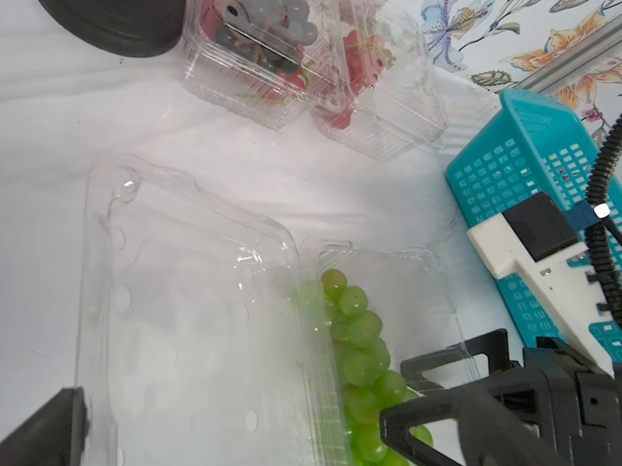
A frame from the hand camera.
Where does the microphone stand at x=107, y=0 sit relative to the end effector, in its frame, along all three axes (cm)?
left by 11.5; up by 8.2; forward by 22.9
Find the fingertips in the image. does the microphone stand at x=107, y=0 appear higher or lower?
higher
